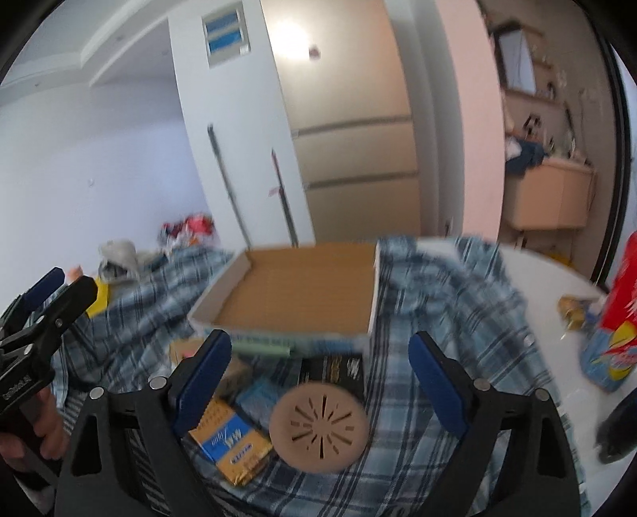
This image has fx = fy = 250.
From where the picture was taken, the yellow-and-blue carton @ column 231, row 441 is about 6.5 inches away.
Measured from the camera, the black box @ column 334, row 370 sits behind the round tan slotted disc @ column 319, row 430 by 2.3 inches.
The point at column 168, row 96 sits 92.2 inches from the camera.
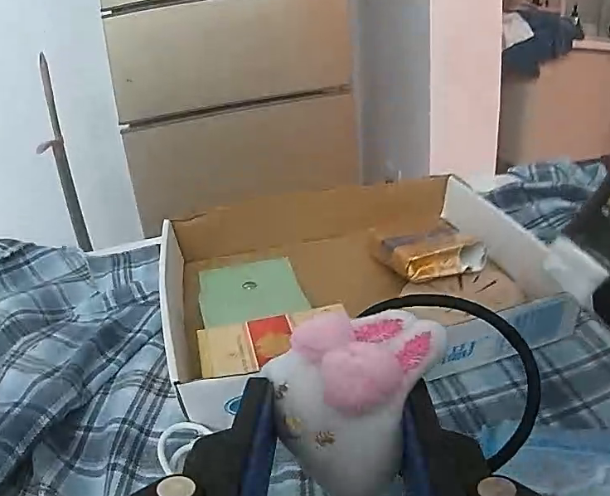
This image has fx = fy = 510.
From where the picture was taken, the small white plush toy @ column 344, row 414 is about 4.2 inches away.
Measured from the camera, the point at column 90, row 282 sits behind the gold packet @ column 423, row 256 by 3.1 inches.
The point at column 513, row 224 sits 13.4 inches from the camera.
